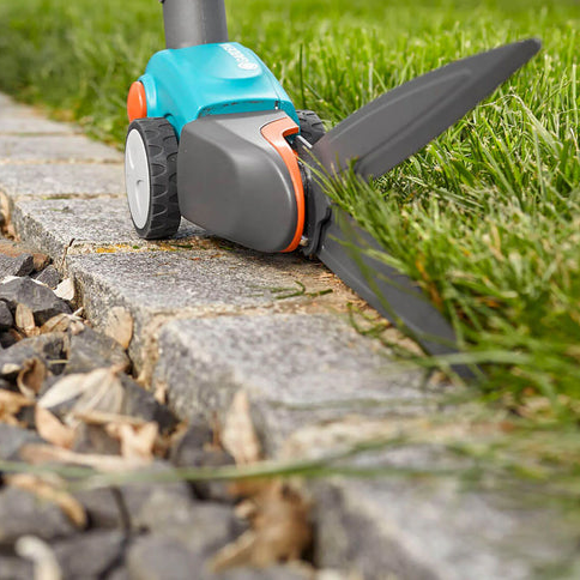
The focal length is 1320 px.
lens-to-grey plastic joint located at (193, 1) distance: 78.3 cm
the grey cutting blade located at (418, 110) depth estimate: 64.4 cm
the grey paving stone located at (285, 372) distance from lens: 61.4 cm
